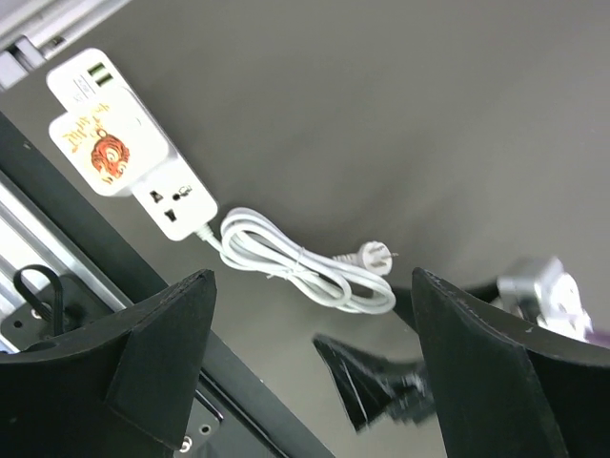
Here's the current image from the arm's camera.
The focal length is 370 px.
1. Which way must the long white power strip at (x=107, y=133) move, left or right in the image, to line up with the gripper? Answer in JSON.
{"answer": "right"}
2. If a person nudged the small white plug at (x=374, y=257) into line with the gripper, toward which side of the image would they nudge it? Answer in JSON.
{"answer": "left"}
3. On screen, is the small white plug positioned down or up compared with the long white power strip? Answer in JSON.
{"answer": "down"}
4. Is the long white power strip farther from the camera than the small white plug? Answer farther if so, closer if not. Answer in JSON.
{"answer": "closer"}
